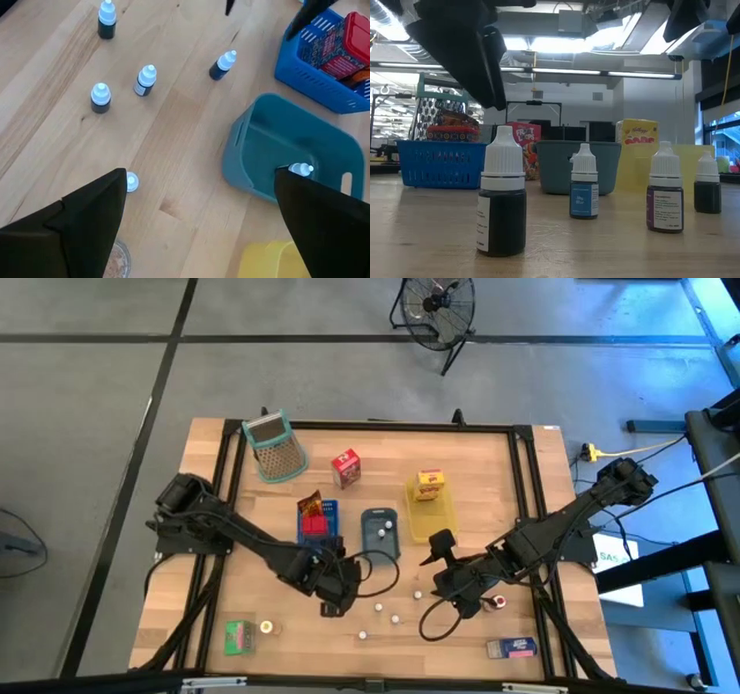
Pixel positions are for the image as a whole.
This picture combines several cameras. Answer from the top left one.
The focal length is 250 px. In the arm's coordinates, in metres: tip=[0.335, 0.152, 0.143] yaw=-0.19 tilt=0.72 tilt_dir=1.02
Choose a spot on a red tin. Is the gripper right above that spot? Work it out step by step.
Red tin: at (360, 38)
Spot straight below the gripper: (143, 200)
Offset right in the picture ≈ 0.239 m
Offset up in the picture ≈ 0.191 m
Picture right, in the arm's axes = (cos(yaw), sin(yaw)) = (cos(-0.19), sin(-0.19)) = (0.982, -0.189)
Picture up, in the arm's axes = (-sin(yaw), cos(yaw)) = (0.189, 0.982)
Move = offset right × picture right + offset up × picture up = 0.239 × (0.982, -0.189) + 0.191 × (0.189, 0.982) = (0.271, 0.142) m
New position = tip + move = (0.335, 0.152) + (0.271, 0.142) = (0.606, 0.294) m
Distance to move = √(0.271² + 0.142²) = 0.306 m
Lined up (within 0.02 m)? 0.306 ≥ 0.02, so no
